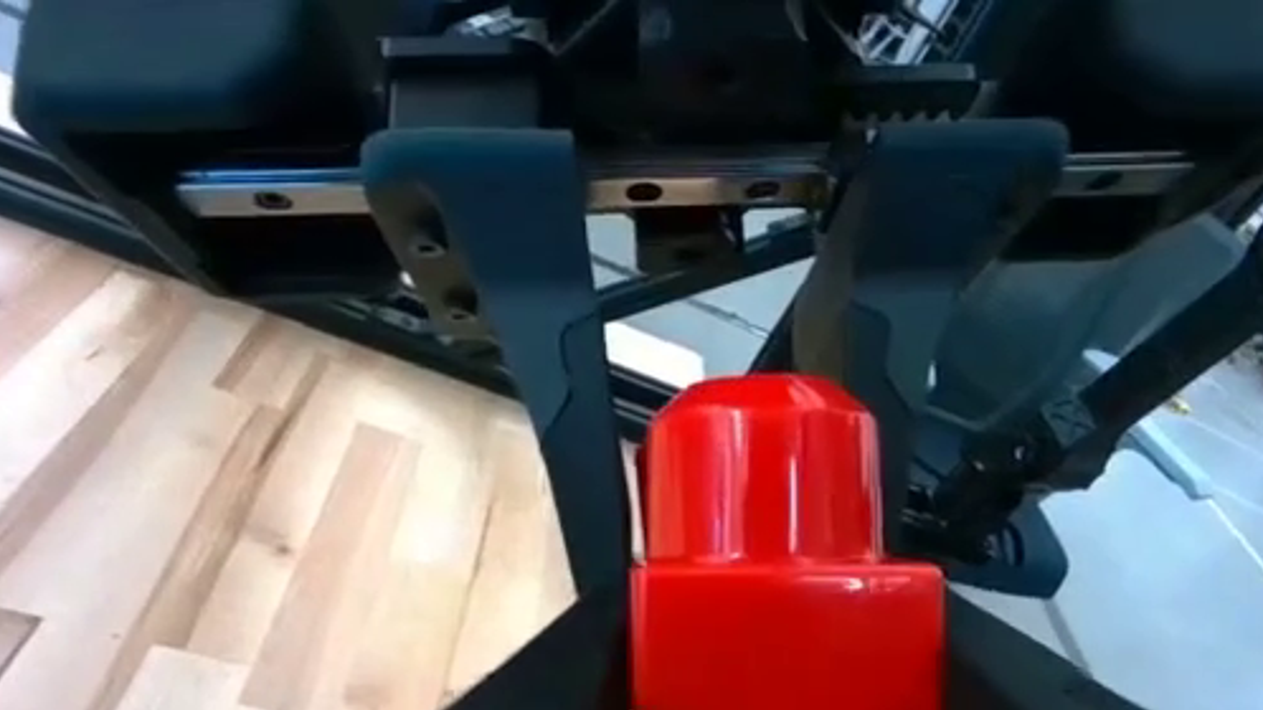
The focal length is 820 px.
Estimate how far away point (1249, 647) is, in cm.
280.6
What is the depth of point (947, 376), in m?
1.457
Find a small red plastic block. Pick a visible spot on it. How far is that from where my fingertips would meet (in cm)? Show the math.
Where the fingertips would meet: pixel (750, 607), depth ≈ 11.0 cm
Small red plastic block: pixel (787, 625), depth ≈ 8.3 cm
Forward = object depth - fingertip depth = 8.3 - 11.0 = -2.7 cm
Right of the fingertips ≈ 0.1 cm
Down from the fingertips ≈ -0.3 cm
Straight-line distance = √(forward² + right² + down²) = √((-2.7)² + 0.1² + (-0.3)²) = 2.7 cm
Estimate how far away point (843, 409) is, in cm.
9.3
